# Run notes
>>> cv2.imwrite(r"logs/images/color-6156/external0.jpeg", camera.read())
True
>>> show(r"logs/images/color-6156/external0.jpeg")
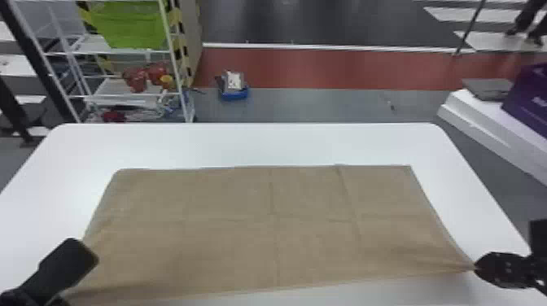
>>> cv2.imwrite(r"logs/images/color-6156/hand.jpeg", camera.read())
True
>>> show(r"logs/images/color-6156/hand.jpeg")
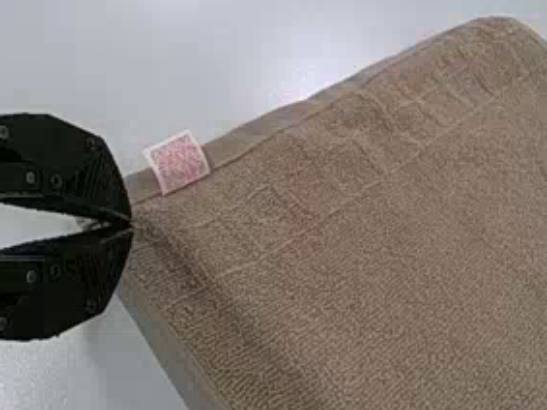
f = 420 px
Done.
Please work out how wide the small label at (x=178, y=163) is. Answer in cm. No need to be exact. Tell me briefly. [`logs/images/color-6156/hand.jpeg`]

I'd say 3 cm.

